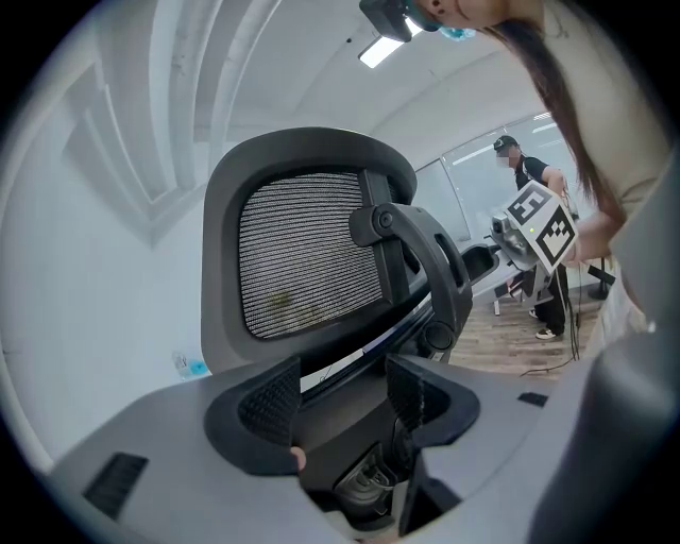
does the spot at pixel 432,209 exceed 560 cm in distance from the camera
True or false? False.
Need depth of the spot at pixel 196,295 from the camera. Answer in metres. 0.758
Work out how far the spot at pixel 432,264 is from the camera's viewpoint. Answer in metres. 0.095
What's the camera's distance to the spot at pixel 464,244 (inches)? 80.7
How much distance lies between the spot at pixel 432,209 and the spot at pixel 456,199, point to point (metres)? 0.395
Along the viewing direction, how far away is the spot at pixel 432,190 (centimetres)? 213.5
